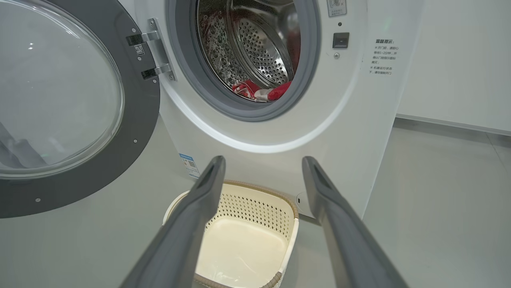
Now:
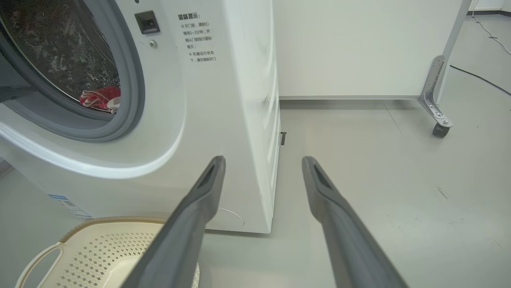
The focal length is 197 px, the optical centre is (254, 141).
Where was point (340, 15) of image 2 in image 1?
[460, 41]
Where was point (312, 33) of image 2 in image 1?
[425, 54]
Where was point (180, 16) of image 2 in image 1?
[377, 40]
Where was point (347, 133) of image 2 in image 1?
[443, 160]
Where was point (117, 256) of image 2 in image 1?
[221, 214]
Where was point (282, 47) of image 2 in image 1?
hidden
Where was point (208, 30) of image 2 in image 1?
[395, 52]
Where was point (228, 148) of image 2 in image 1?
[362, 144]
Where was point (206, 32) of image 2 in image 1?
[393, 54]
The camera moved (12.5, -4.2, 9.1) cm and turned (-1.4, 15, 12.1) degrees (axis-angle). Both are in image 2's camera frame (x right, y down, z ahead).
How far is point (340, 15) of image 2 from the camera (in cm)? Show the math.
Match in image 1: (460, 41)
Lens distortion: too large to triangulate
Estimated depth ≈ 61.0 cm
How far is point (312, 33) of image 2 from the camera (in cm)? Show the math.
Match in image 1: (425, 54)
Lens distortion: too large to triangulate
Estimated depth ≈ 66.1 cm
